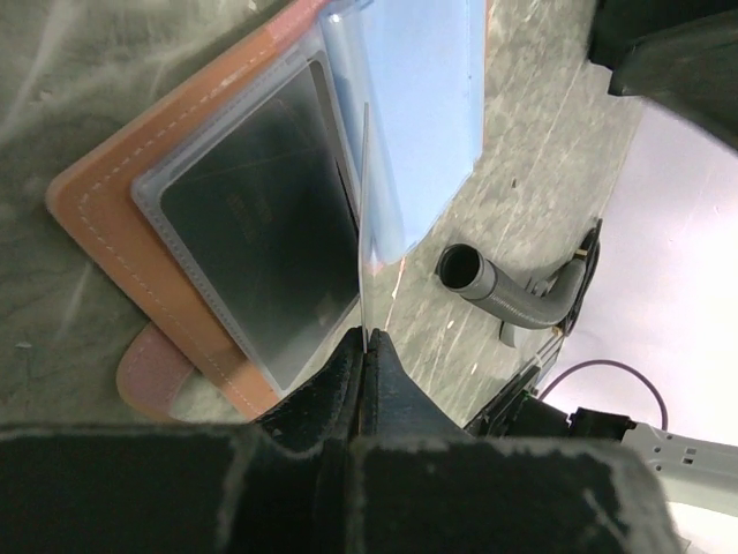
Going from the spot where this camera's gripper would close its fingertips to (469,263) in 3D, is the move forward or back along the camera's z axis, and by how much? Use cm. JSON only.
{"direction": "forward", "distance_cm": 9.8}

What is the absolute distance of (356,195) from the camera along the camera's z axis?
15.7 centimetres

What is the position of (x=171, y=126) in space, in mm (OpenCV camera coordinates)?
(-39, -30, 100)

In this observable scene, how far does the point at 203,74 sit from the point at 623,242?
778mm

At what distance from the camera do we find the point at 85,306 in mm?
105

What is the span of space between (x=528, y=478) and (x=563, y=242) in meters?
0.52

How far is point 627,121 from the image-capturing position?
584mm

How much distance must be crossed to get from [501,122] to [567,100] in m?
0.12

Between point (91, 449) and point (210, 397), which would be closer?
point (91, 449)

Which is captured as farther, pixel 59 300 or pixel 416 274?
pixel 416 274

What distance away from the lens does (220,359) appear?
0.14 m

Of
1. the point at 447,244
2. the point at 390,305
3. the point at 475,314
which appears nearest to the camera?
the point at 390,305

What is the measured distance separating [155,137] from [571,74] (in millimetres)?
304

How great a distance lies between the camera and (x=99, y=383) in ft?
0.38

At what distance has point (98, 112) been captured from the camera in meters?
0.09

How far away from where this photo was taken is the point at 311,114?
12.8 cm

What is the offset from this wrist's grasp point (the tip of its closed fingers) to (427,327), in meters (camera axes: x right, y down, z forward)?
(0.032, 0.009, 0.125)

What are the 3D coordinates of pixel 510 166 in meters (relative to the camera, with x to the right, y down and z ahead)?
(0.083, -0.065, 0.289)

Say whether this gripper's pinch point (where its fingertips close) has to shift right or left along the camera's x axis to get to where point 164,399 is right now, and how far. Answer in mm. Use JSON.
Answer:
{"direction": "left", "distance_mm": 54}

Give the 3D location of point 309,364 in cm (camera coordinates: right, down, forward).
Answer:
(-2.1, 3.1, 17.6)

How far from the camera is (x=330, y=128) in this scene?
13.6cm

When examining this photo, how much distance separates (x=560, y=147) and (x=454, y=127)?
0.21 meters

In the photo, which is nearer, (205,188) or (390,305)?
(205,188)

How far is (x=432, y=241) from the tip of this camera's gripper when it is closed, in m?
0.10

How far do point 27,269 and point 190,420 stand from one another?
0.07 metres

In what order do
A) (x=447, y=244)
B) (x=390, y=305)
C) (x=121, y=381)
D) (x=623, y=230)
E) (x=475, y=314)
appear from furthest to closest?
(x=623, y=230)
(x=475, y=314)
(x=447, y=244)
(x=390, y=305)
(x=121, y=381)

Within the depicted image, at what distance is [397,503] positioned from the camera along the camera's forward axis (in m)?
0.03
